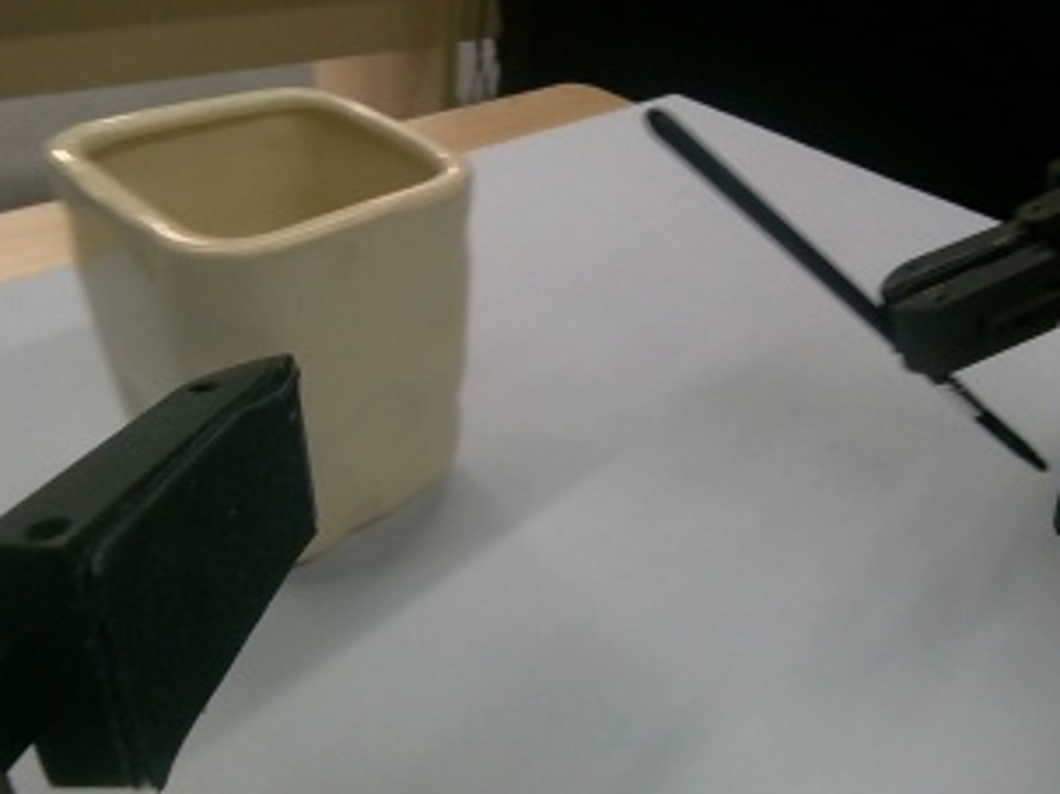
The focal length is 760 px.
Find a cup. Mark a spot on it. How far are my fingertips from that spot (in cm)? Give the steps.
Where the fingertips would meet: at (672, 387), depth ≈ 11.2 cm
Cup: at (267, 208), depth ≈ 23.4 cm
Ahead = object depth - fingertip depth = 23.4 - 11.2 = 12.2 cm
Right of the fingertips ≈ -11.4 cm
Down from the fingertips ≈ -5.3 cm
Straight-line distance = √(ahead² + right² + down²) = √(12.2² + (-11.4)² + (-5.3)²) = 17.5 cm
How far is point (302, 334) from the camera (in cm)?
17.3
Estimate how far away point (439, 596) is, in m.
0.223
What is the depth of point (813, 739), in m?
0.205
